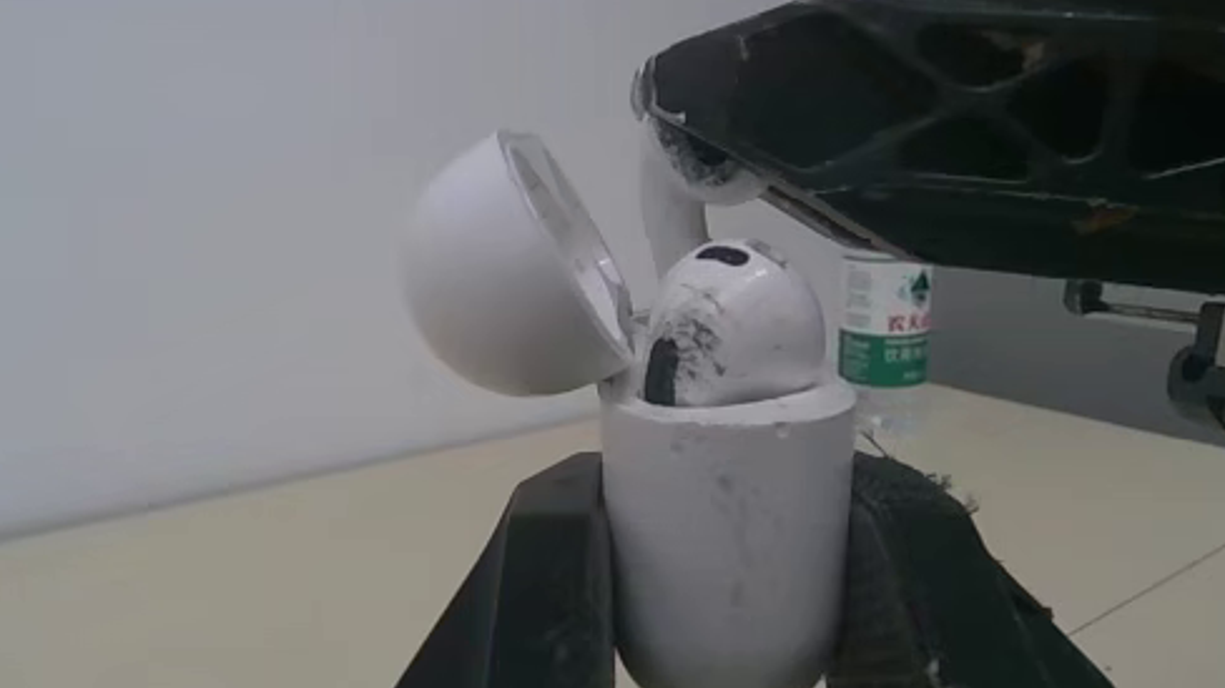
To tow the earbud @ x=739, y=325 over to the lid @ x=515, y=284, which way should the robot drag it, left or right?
left
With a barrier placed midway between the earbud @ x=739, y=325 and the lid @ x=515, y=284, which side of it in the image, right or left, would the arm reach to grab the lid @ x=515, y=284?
left
